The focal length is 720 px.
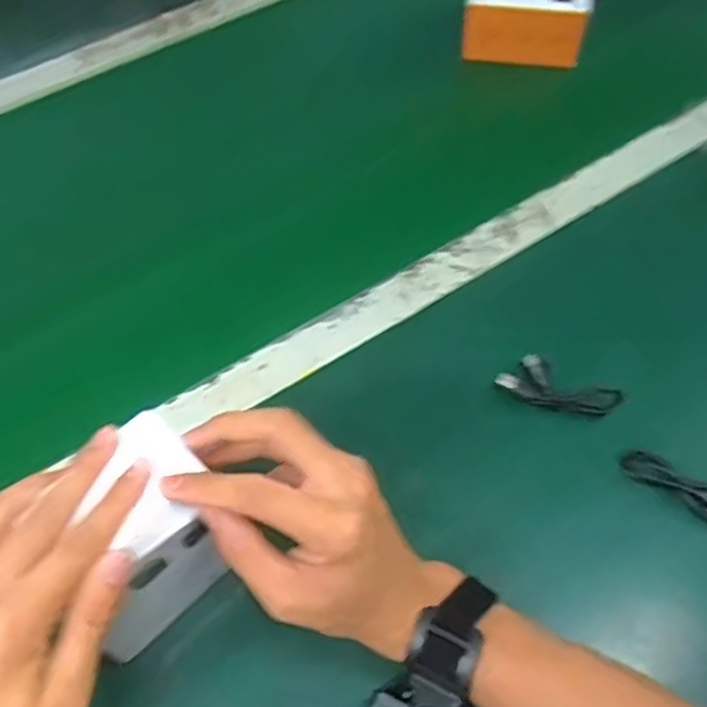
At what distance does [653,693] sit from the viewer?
0.358 metres

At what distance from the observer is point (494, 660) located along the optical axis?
14.86 inches

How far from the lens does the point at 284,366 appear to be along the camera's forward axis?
542 millimetres

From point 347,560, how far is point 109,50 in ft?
2.168

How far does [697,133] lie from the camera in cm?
66.2

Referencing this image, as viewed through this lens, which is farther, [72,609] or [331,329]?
[331,329]

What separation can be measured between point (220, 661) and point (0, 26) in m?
0.752

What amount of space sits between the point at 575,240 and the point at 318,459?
17.30 inches

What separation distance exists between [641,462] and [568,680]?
16.2 centimetres

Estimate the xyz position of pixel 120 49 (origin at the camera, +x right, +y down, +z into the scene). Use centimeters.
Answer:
(-25.4, -33.3, 77.6)

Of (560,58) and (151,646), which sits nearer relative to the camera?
(151,646)

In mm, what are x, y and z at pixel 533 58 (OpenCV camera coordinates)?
(183, -300, 718)

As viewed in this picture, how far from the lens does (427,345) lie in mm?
528

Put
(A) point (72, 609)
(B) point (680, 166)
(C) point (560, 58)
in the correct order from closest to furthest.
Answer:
(A) point (72, 609) → (B) point (680, 166) → (C) point (560, 58)

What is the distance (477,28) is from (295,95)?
0.472 m

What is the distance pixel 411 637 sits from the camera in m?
0.385

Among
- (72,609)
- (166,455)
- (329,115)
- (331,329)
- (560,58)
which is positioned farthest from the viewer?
(329,115)

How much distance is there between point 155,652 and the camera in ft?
1.437

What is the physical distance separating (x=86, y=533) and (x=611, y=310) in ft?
1.681

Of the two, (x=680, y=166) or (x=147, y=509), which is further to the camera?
(x=680, y=166)

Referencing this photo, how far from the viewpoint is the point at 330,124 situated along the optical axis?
3.682 ft

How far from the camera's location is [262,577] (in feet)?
1.182

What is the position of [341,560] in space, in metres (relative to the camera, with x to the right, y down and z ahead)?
(-0.005, 0.098, 0.344)
